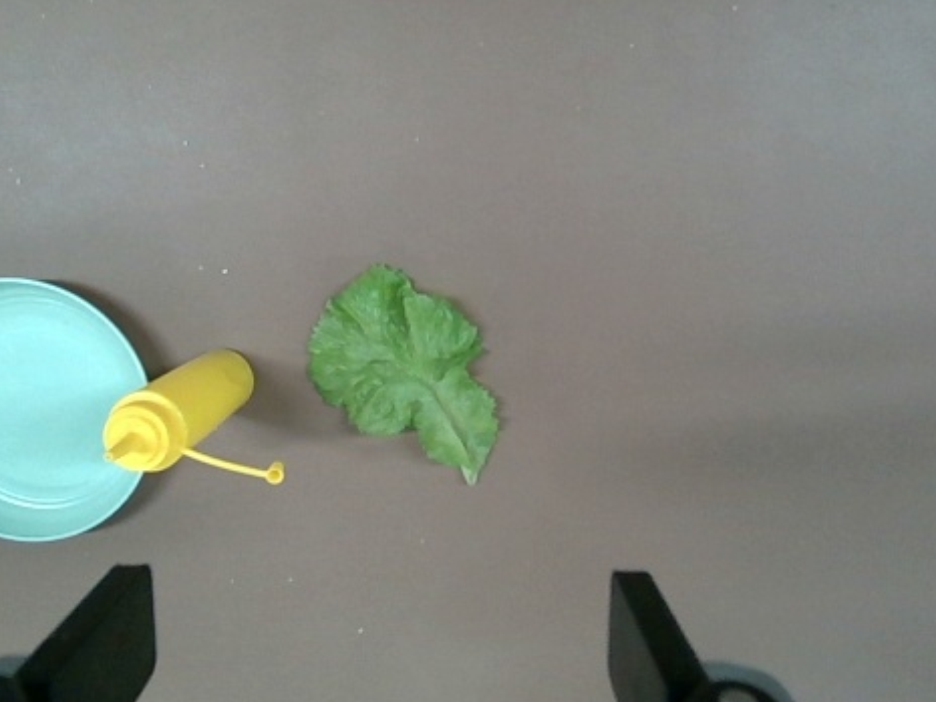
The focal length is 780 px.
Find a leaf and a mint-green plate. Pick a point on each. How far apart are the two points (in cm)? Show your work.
Leaf: at (391, 346), depth ≈ 55.6 cm
Mint-green plate: at (13, 371), depth ≈ 57.9 cm
Offset across the image ≈ 28.6 cm
Depth offset = 57.9 - 55.6 = 2.3 cm
Total distance = √(offset across the image² + depth offset²) = √(28.6² + 2.3²) = 28.7 cm
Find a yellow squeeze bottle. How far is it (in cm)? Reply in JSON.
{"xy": [156, 427], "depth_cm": 42.8}
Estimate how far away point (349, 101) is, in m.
0.545
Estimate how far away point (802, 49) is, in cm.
52.3
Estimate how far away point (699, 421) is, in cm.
56.2
